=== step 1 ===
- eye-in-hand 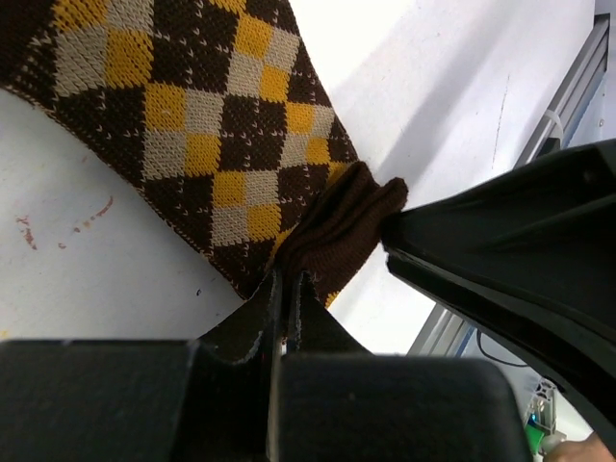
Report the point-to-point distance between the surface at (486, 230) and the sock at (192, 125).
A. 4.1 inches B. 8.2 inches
A
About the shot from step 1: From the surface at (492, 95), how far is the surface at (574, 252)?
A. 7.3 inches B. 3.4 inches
A
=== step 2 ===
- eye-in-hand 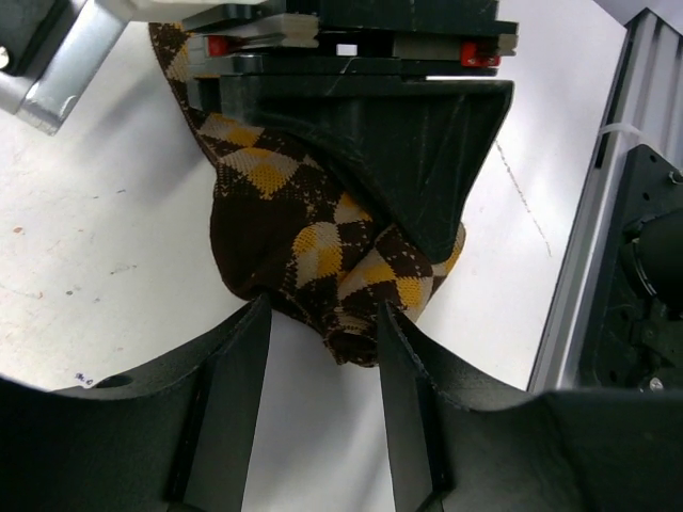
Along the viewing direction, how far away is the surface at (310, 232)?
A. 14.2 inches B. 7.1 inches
B
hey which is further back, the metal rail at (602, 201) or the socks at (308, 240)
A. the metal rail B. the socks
A
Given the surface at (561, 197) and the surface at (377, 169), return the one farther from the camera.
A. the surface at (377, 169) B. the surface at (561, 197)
B
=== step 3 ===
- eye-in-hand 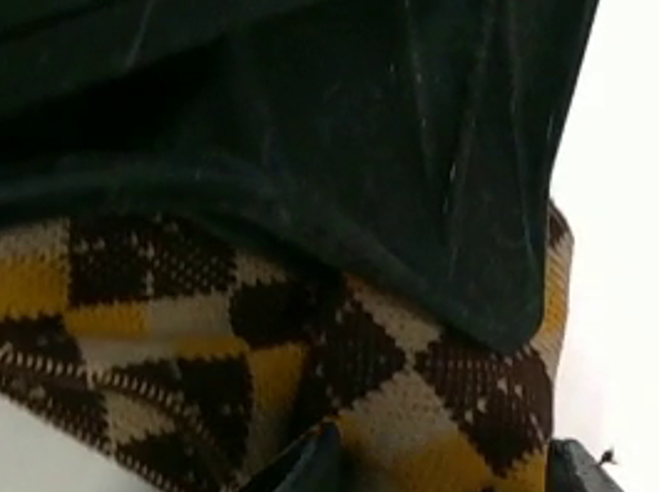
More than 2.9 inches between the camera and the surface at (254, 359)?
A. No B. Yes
B
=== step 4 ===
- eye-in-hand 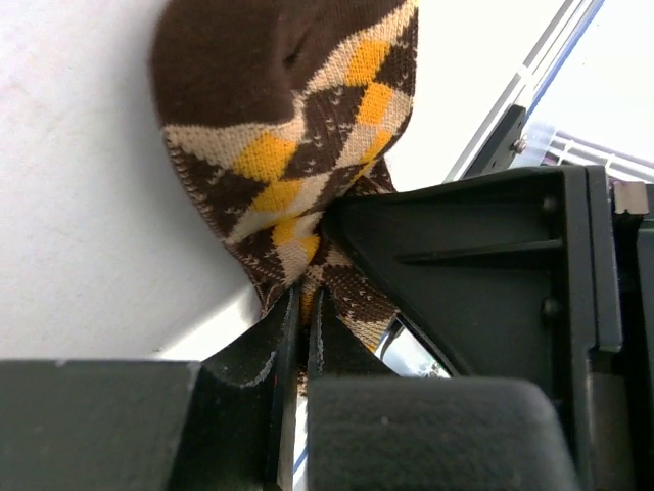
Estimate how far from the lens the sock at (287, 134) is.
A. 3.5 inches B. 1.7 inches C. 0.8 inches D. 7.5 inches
A
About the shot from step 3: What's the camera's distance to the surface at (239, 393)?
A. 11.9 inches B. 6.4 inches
B
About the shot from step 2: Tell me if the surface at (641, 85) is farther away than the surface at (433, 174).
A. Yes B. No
A
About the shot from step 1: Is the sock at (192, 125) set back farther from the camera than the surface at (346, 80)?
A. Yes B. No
B
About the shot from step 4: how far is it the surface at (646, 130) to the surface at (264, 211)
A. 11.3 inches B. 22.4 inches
B
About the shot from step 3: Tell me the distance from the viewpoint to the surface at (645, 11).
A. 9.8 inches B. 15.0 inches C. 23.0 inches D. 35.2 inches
A
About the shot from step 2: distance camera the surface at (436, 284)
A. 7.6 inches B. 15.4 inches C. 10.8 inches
A
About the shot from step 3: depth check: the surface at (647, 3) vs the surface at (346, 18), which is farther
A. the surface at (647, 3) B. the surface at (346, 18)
A
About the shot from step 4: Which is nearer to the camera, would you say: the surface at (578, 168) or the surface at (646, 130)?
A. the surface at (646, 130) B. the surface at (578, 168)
B
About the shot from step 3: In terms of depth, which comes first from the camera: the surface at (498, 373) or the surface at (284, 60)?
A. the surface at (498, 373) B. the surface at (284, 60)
B
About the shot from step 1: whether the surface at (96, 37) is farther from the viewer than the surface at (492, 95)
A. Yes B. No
B
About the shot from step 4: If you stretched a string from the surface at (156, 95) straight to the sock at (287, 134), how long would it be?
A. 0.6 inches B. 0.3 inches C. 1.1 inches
C
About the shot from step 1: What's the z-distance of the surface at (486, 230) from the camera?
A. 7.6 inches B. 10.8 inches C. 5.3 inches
C
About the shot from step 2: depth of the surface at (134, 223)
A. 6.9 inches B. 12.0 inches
A
